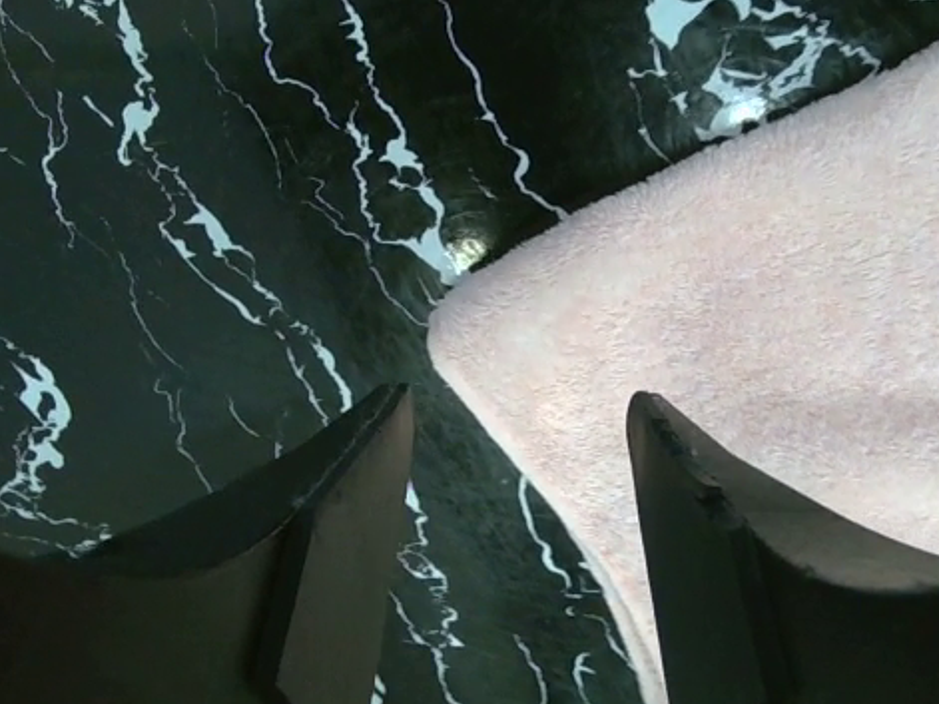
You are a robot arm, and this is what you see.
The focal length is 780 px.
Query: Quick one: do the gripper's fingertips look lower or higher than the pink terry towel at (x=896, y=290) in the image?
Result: The gripper's fingertips are lower in the image.
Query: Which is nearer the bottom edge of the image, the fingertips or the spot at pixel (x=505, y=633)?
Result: The spot at pixel (x=505, y=633) is closer to the bottom edge than the fingertips.
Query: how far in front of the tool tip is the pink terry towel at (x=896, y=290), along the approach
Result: Around 2.8 inches forward.
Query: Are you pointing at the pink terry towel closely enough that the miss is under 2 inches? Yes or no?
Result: No
